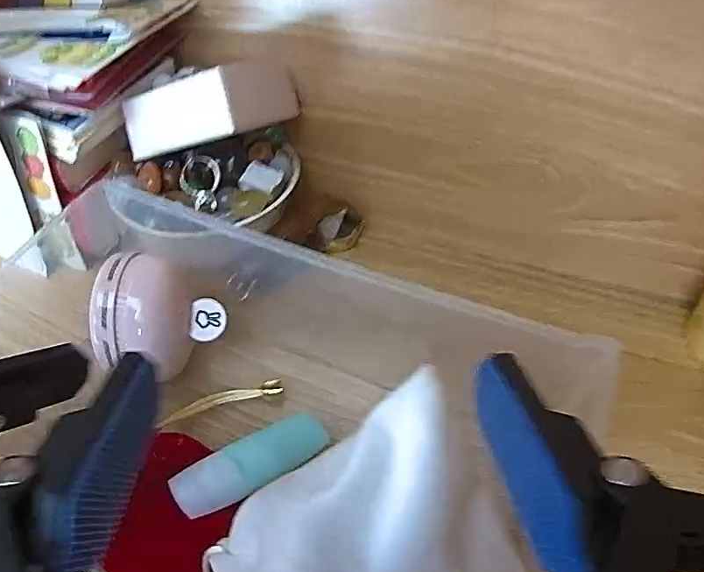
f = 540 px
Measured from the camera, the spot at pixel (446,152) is 297 mm away.
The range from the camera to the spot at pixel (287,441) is 224 mm.
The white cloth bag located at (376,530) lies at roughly 128 mm from the camera.
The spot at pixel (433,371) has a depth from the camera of 141 mm.
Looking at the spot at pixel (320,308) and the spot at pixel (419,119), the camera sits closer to the spot at pixel (320,308).
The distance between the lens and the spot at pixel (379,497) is 130 mm.
